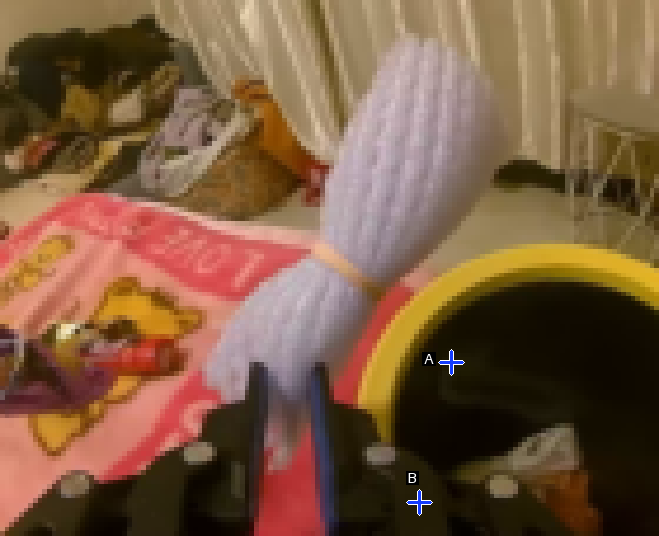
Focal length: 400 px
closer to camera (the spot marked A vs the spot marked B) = the spot marked B
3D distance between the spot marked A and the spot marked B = 224 millimeters
